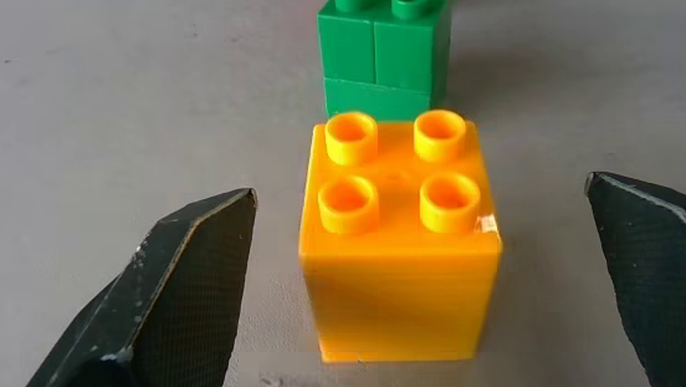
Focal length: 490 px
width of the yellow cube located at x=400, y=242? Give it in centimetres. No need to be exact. approximately 3 centimetres
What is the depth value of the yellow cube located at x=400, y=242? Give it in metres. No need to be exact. approximately 0.08 metres
